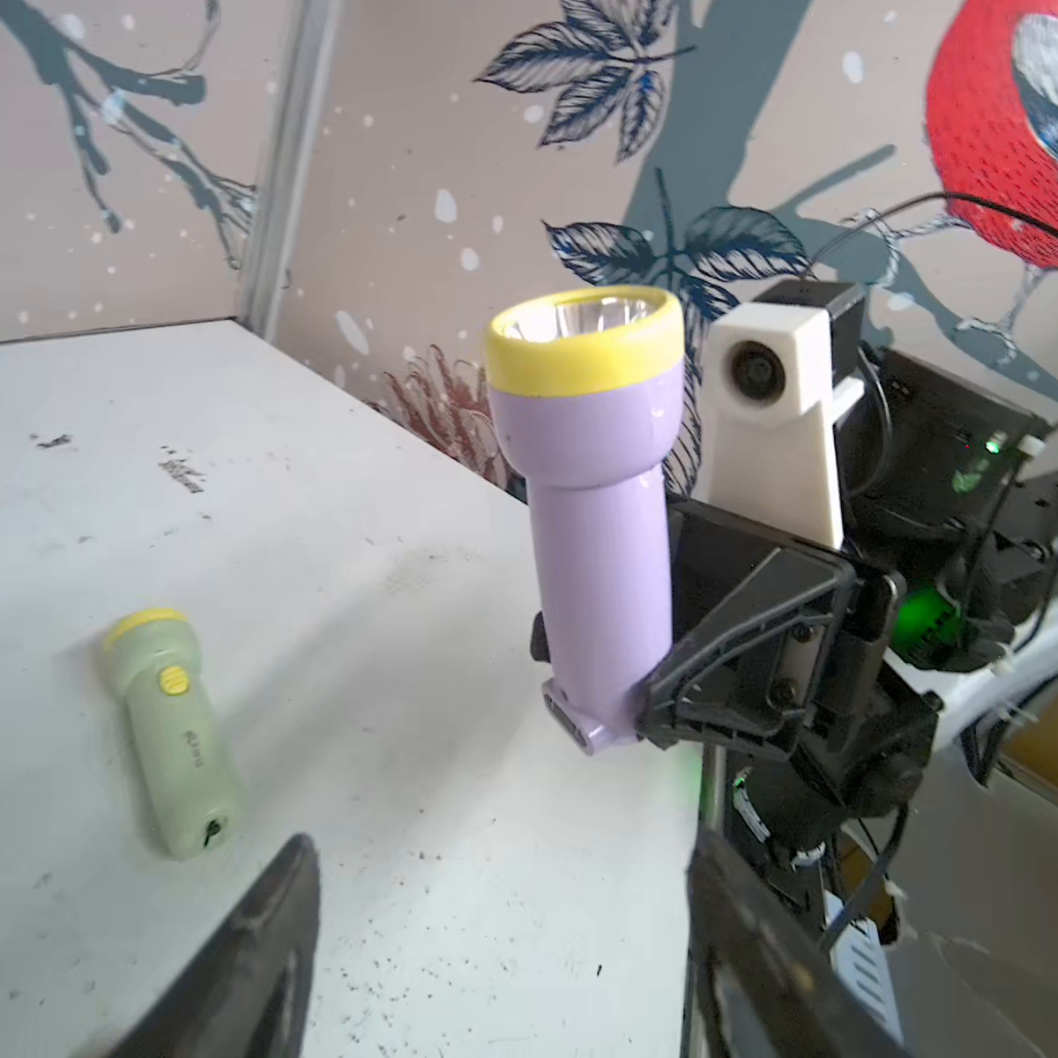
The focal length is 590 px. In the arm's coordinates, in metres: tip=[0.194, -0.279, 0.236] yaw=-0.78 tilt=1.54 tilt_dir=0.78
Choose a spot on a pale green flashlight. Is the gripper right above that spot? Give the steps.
Pale green flashlight: pixel (153, 659)
Spot straight below the gripper: below the image
Offset right in the image ≈ -0.126 m
Offset up in the image ≈ 0.180 m
Image right, in the arm's axes = (cos(yaw), sin(yaw)) = (cos(-0.78), sin(-0.78)) = (0.711, -0.703)
Image up, in the arm's axes = (-sin(yaw), cos(yaw)) = (0.703, 0.711)
Move = offset right × image right + offset up × image up = -0.126 × (0.711, -0.703) + 0.180 × (0.703, 0.711) = (0.037, 0.217) m
Goal = tip + move = (0.194, -0.279) + (0.037, 0.217) = (0.231, -0.062) m
Length of the move = √(0.037² + 0.217²) = 0.220 m
Lined up (within 0.02 m)? 0.220 ≥ 0.02, so no
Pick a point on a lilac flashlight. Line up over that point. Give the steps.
Lilac flashlight: pixel (588, 350)
Spot straight below the gripper: below the image
Offset right in the image ≈ -0.005 m
Offset up in the image ≈ 0.061 m
Image right, in the arm's axes = (cos(yaw), sin(yaw)) = (cos(-0.78), sin(-0.78)) = (0.711, -0.703)
Image up, in the arm's axes = (-sin(yaw), cos(yaw)) = (0.703, 0.711)
Move = offset right × image right + offset up × image up = -0.005 × (0.711, -0.703) + 0.061 × (0.703, 0.711) = (0.039, 0.047) m
Goal = tip + move = (0.194, -0.279) + (0.039, 0.047) = (0.233, -0.232) m
Length of the move = √(0.039² + 0.047²) = 0.061 m
Lined up already (within 0.02 m)? 0.061 ≥ 0.02, so no
